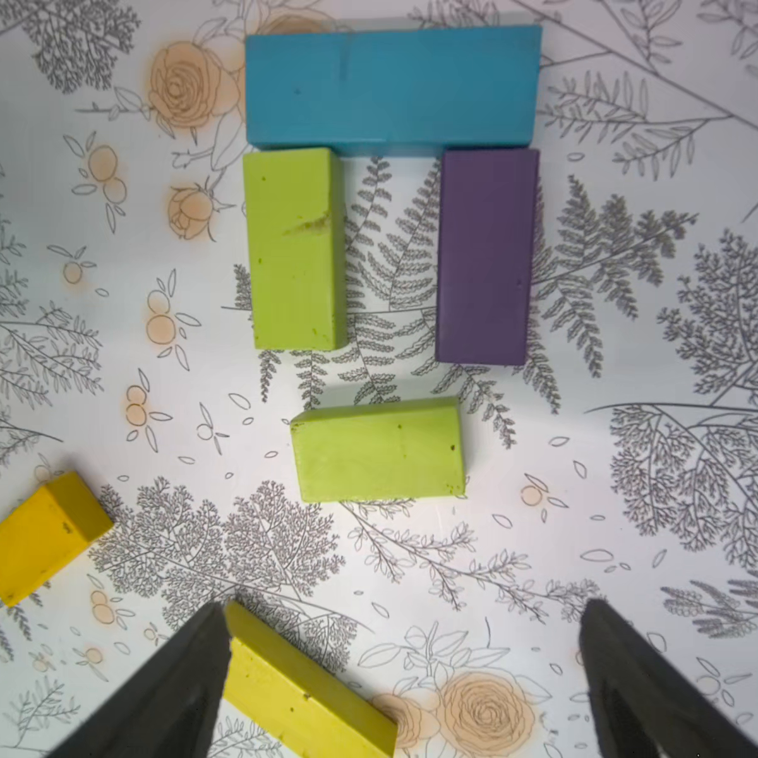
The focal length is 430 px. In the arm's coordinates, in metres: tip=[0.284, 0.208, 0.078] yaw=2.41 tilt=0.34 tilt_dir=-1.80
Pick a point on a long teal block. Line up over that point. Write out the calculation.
Long teal block: pixel (393, 88)
Where the gripper would land: (430, 492)
Error right in the image ≈ -0.011 m
Error up in the image ≈ 0.126 m
Image right, in the arm's axes = (cos(yaw), sin(yaw)) = (cos(2.41), sin(2.41)) = (-0.744, 0.668)
Image up, in the arm's axes = (-sin(yaw), cos(yaw)) = (-0.668, -0.744)
Move = error right × image right + error up × image up = -0.011 × (-0.744, 0.668) + 0.126 × (-0.668, -0.744) = (-0.076, -0.101) m
New position = tip + move = (0.284, 0.208) + (-0.076, -0.101) = (0.208, 0.107) m
Distance to move = √((-0.076)² + (-0.101)²) = 0.126 m
Lined up before the move (within 0.02 m)? 0.126 ≥ 0.02, so no
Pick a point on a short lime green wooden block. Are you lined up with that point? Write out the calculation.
Short lime green wooden block: pixel (380, 452)
Where the gripper would land: (430, 492)
Error right in the image ≈ -0.016 m
Error up in the image ≈ 0.019 m
Image right, in the arm's axes = (cos(yaw), sin(yaw)) = (cos(2.41), sin(2.41)) = (-0.744, 0.668)
Image up, in the arm's axes = (-sin(yaw), cos(yaw)) = (-0.668, -0.744)
Move = error right × image right + error up × image up = -0.016 × (-0.744, 0.668) + 0.019 × (-0.668, -0.744) = (-0.001, -0.025) m
New position = tip + move = (0.284, 0.208) + (-0.001, -0.025) = (0.283, 0.183) m
Distance to move = √((-0.001)² + (-0.025)²) = 0.025 m
Lined up (within 0.02 m)? 0.025 ≥ 0.02, so no
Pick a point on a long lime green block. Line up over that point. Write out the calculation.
Long lime green block: pixel (296, 252)
Where the gripper would land: (430, 492)
Error right in the image ≈ -0.044 m
Error up in the image ≈ 0.082 m
Image right, in the arm's axes = (cos(yaw), sin(yaw)) = (cos(2.41), sin(2.41)) = (-0.744, 0.668)
Image up, in the arm's axes = (-sin(yaw), cos(yaw)) = (-0.668, -0.744)
Move = error right × image right + error up × image up = -0.044 × (-0.744, 0.668) + 0.082 × (-0.668, -0.744) = (-0.022, -0.090) m
New position = tip + move = (0.284, 0.208) + (-0.022, -0.090) = (0.262, 0.118) m
Distance to move = √((-0.022)² + (-0.090)²) = 0.093 m
Lined up before the move (within 0.02 m)? 0.093 ≥ 0.02, so no
